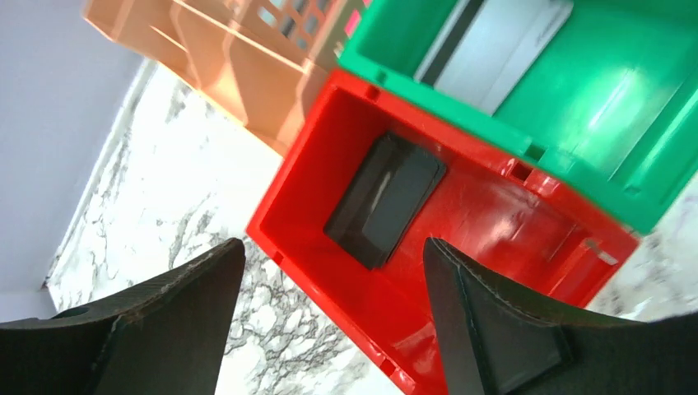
Input: What's the sideways correction so the jaws line up with the grey credit card at pixel (498,32)? Use m. Positive means right.
Output: +0.106
Input: Approach-axis distance from fingertips to the grey credit card at pixel (498,32), please. Use m.
Output: 0.156
